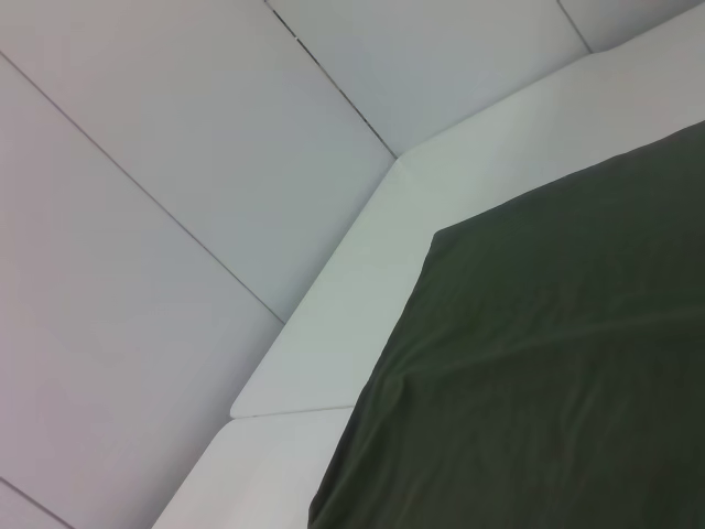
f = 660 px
Determine whether the spot at pixel (40, 238) is positioned farther from the camera than the spot at pixel (313, 292).
No
Can you tell me which is farther away, the spot at pixel (625, 473) or the spot at pixel (476, 65)?
spot at pixel (476, 65)
distance the spot at pixel (40, 238) and the spot at pixel (228, 265)
Use inches. Digits only.
10.2
